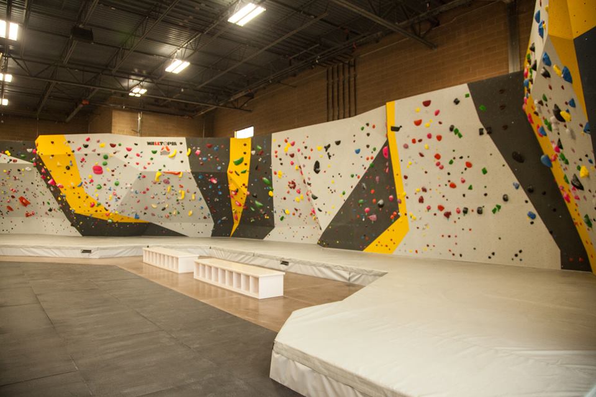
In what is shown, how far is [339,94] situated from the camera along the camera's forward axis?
32.5ft

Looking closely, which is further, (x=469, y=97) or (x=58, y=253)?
(x=58, y=253)

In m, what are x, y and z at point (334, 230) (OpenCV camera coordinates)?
(0.64, 0.55, 6.90)

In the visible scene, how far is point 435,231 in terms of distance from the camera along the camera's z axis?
5387 mm

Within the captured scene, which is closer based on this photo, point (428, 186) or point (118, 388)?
point (118, 388)

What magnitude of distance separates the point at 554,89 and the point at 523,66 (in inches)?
175

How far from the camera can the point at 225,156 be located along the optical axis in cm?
866

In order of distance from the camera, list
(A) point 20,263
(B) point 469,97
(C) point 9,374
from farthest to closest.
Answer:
(A) point 20,263 > (B) point 469,97 > (C) point 9,374

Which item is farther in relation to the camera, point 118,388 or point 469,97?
point 469,97

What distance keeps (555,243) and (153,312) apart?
418 centimetres

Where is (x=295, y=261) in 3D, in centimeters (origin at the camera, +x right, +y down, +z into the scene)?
(-3, 89, 564)

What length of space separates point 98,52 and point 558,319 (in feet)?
37.2

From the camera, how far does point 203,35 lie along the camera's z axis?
30.4 feet

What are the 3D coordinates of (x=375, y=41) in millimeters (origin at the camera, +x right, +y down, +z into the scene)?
(1735, -3498, 8867)

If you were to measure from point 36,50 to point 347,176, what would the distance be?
890cm

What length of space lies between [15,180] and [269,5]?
6686mm

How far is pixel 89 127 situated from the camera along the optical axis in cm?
1711

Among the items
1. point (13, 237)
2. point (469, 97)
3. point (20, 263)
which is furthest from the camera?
point (13, 237)

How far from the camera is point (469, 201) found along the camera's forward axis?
5.00 meters

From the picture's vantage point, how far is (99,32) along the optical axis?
914 cm

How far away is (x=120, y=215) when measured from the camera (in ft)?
29.1

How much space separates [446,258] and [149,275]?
13.3 ft

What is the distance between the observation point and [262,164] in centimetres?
823
